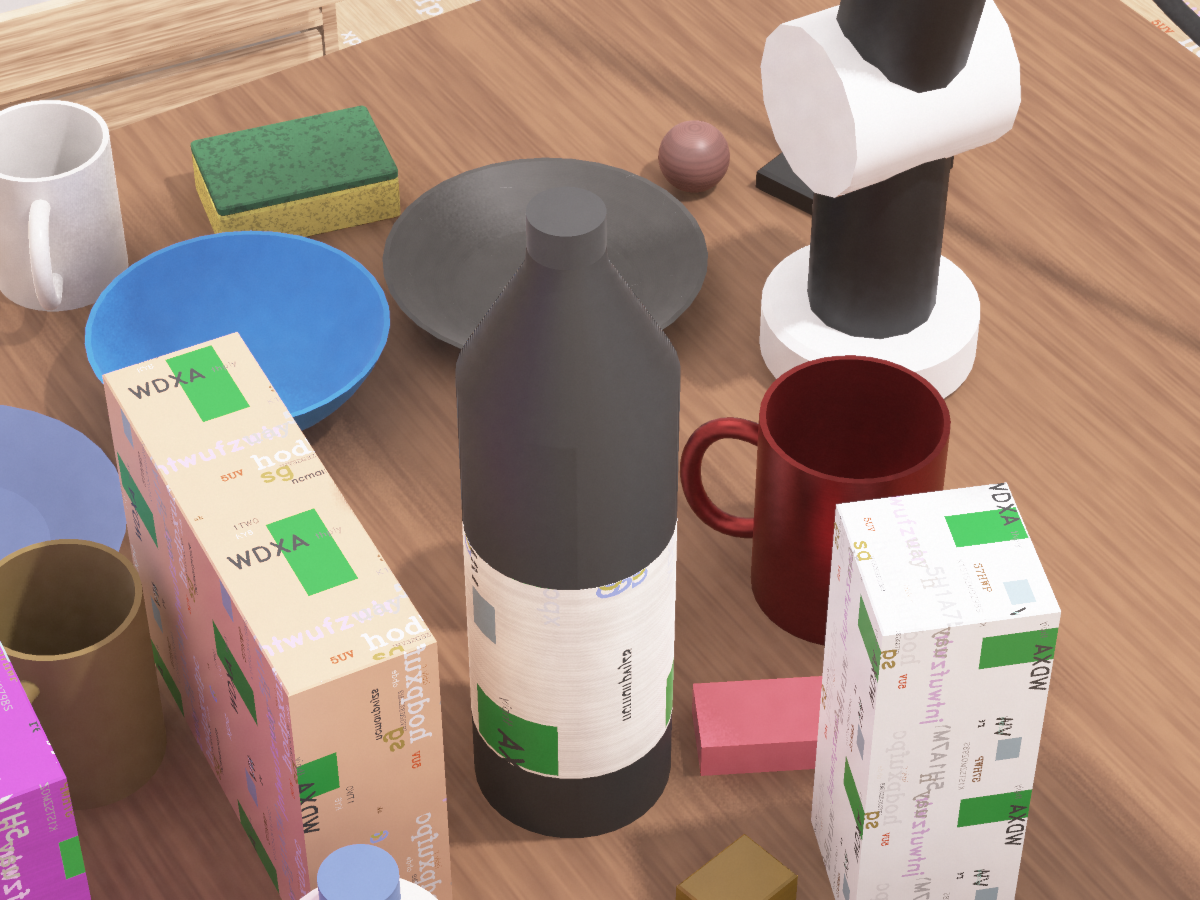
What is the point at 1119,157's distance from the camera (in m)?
1.56

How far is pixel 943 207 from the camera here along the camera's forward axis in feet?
4.47

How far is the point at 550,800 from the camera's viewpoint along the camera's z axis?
1186 millimetres

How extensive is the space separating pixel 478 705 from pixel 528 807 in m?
0.05

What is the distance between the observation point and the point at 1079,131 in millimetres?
1579

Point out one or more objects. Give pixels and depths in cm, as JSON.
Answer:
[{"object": "sponge", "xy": [298, 175], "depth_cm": 149.5}, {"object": "mug", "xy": [57, 213], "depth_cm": 142.0}]

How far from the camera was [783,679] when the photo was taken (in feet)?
4.08

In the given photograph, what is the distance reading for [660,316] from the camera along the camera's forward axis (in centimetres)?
143.1

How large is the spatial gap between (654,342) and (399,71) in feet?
2.00

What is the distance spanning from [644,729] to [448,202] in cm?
42.7

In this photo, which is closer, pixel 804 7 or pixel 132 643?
pixel 132 643

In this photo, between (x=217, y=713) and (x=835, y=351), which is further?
(x=835, y=351)

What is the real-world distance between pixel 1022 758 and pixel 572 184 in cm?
53.4

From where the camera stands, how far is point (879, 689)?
104.5 centimetres

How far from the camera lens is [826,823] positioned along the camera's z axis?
1174mm

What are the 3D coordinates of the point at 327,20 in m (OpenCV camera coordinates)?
(-0.255, -0.401, 2.576)

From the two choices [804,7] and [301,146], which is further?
[804,7]

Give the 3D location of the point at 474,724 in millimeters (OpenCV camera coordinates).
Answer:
(-55, 119, 1199)
